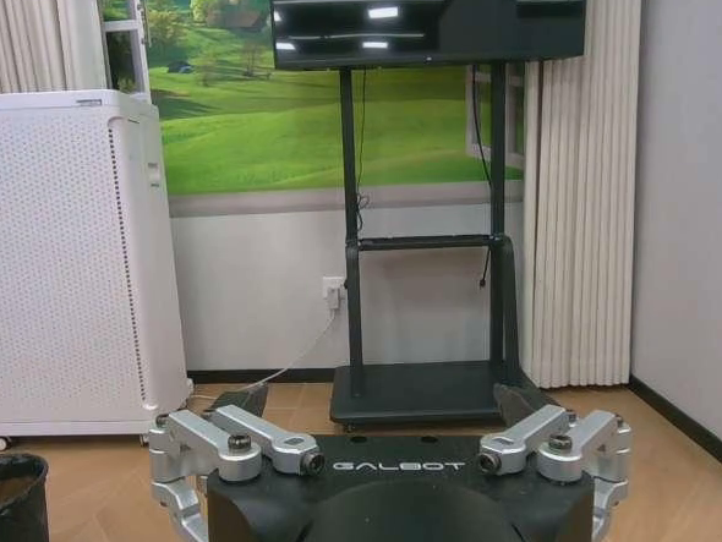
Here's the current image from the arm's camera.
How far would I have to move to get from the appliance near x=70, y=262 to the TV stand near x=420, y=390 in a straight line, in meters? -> About 1.160 meters.
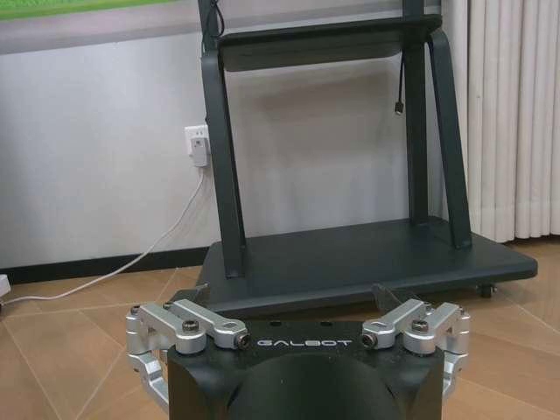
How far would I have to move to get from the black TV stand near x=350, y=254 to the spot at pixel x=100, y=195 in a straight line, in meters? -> About 0.778 meters.
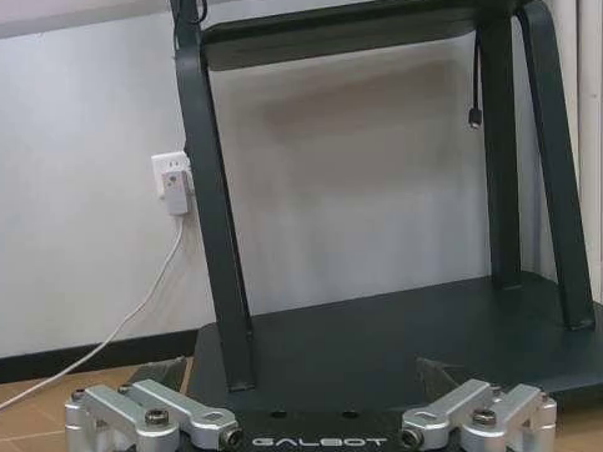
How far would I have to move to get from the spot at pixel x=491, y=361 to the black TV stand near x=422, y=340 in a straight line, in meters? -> About 0.120 meters.
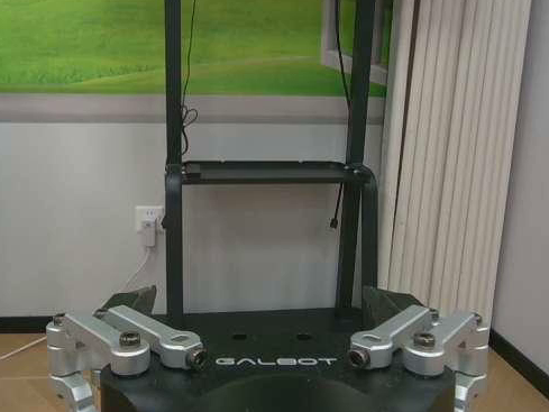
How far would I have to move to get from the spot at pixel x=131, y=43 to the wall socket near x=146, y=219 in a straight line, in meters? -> About 0.526 meters.
